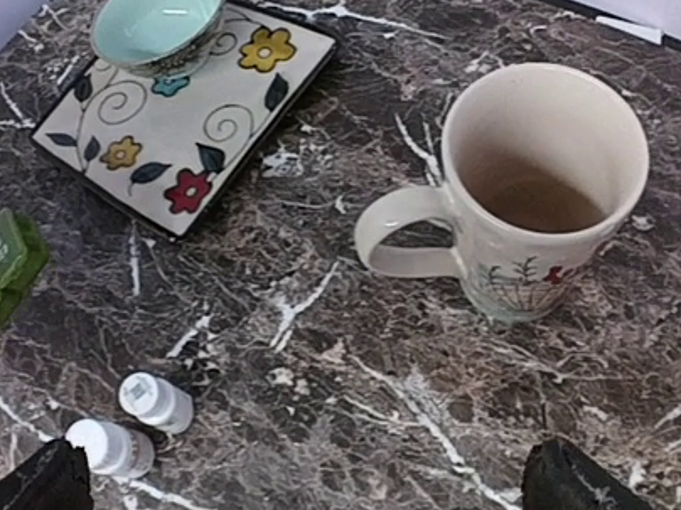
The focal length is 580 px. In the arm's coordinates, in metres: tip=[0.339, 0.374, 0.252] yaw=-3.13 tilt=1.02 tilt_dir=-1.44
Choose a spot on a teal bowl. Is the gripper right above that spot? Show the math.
Teal bowl: pixel (154, 27)
Going straight down, the gripper lands at: (390, 500)
Gap right in the picture: about -0.172 m
Gap up in the picture: about 0.364 m
Picture right, in the arm's axes = (cos(yaw), sin(yaw)) = (cos(-3.13), sin(-3.13)) = (-1.000, -0.012)
Picture up, in the arm's axes = (-sin(yaw), cos(yaw)) = (0.012, -1.000)
Move = gap right * picture right + gap up * picture up = -0.172 * (-1.000, -0.012) + 0.364 * (0.012, -1.000) = (0.176, -0.362) m
Target = tip + move = (0.339, 0.374) + (0.176, -0.362) = (0.515, 0.012) m
Distance to move = sqrt(0.176^2 + (-0.362)^2) = 0.403 m
Lined up (within 0.02 m)? 0.403 >= 0.02, so no
